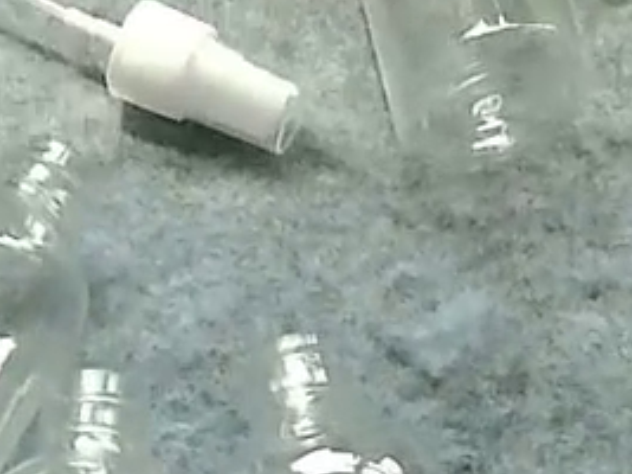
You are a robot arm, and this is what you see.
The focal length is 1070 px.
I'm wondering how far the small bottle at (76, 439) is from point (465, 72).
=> approximately 132 mm
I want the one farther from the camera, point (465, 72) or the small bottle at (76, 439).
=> point (465, 72)
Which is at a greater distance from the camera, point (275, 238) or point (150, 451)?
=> point (275, 238)
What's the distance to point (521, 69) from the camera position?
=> approximately 272 mm
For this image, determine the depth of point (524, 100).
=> approximately 265 mm
